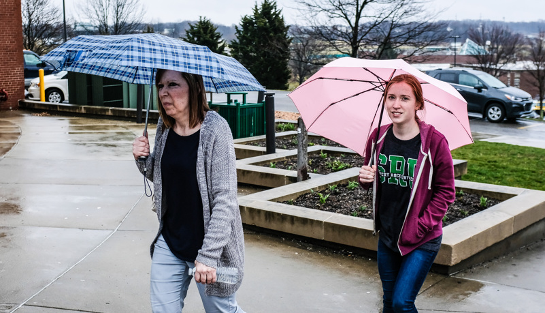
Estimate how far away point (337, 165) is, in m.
9.680
